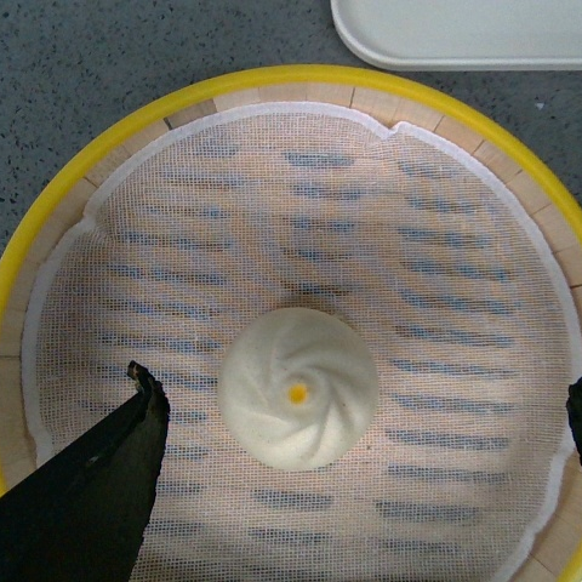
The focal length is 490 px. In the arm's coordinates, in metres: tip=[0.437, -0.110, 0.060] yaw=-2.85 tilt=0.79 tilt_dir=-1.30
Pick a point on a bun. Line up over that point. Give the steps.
Bun: at (297, 404)
Where the gripper would land: (345, 401)
Error right in the image ≈ -0.015 m
Error up in the image ≈ -0.002 m
Image right, in the arm's axes = (cos(yaw), sin(yaw)) = (cos(-2.85), sin(-2.85)) = (-0.958, -0.287)
Image up, in the arm's axes = (-sin(yaw), cos(yaw)) = (0.287, -0.958)
Move = error right * image right + error up * image up = -0.015 * (-0.958, -0.287) + (-0.002) * (0.287, -0.958) = (0.014, 0.006) m
Goal = tip + move = (0.437, -0.110) + (0.014, 0.006) = (0.451, -0.104) m
Length of the move = sqrt(0.014^2 + 0.006^2) = 0.015 m
Lined up before the move (within 0.02 m)? 0.015 < 0.02, so yes
